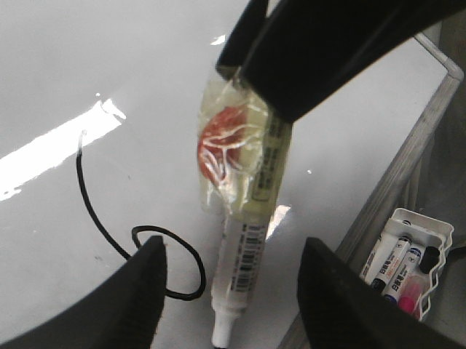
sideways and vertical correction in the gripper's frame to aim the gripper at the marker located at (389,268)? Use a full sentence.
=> To center the marker located at (389,268) on the tool axis, the gripper moves 18.7 centimetres to the right and 19.8 centimetres down.
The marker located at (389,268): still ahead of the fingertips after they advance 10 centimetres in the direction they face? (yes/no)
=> yes
